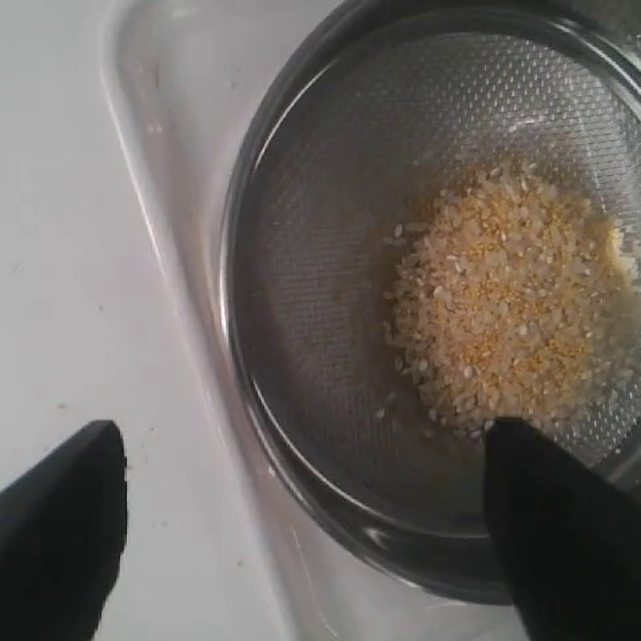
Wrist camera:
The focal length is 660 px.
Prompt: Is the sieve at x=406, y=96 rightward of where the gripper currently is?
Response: Yes.

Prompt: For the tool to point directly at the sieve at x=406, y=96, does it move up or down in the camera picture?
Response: Up.

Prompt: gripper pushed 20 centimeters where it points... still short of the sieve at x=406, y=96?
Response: No.

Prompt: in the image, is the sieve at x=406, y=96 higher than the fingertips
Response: Yes.

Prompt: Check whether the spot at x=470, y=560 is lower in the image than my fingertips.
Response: Yes.

